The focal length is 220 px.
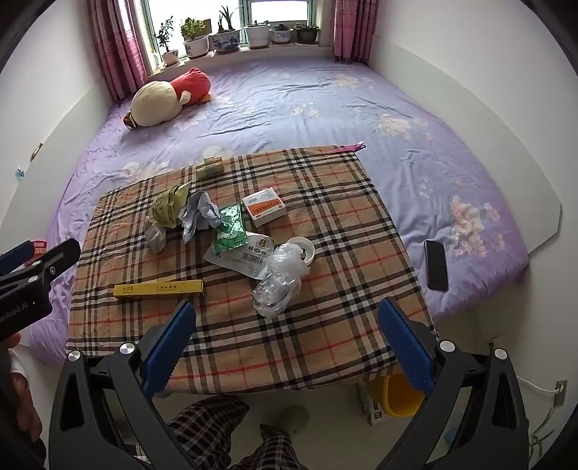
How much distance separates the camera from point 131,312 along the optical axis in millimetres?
244

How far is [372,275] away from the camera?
0.27 metres

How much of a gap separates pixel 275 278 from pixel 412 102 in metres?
1.41

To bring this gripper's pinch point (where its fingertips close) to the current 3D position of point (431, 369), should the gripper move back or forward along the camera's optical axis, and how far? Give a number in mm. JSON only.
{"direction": "back", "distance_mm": 71}

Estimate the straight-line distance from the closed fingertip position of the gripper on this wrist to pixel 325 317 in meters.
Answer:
0.14

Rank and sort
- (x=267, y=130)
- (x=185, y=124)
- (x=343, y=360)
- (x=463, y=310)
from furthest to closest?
(x=185, y=124) → (x=267, y=130) → (x=463, y=310) → (x=343, y=360)

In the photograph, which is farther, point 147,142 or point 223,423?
point 147,142

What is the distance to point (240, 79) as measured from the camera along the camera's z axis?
3.903ft

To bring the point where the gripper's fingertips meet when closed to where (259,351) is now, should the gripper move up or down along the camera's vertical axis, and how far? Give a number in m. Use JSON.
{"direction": "down", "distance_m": 0.091}

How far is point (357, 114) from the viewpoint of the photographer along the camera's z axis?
3.123 feet

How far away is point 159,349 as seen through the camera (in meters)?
0.07

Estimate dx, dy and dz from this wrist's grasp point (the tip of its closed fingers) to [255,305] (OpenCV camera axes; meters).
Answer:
(-0.039, 0.041, 0.116)

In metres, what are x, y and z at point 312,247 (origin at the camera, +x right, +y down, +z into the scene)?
(0.032, 0.013, 0.288)

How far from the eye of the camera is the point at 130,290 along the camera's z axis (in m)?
0.25

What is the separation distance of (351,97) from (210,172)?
1.10m

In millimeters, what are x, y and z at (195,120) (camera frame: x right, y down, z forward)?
(-476, -601, 948)

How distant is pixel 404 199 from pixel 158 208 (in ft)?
2.29

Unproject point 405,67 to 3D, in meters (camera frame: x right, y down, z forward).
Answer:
(0.781, -1.141, 0.999)

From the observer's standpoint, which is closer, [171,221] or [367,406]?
[171,221]

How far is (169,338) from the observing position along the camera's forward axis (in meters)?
0.08

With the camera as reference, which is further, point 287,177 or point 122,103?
point 122,103

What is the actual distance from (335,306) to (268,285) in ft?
0.28

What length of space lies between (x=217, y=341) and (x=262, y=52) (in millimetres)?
1896

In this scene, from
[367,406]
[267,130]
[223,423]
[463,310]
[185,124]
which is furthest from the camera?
[185,124]

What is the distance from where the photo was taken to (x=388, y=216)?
0.32 m

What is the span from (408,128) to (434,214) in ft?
1.78

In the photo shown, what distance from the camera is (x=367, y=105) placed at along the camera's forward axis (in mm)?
1014
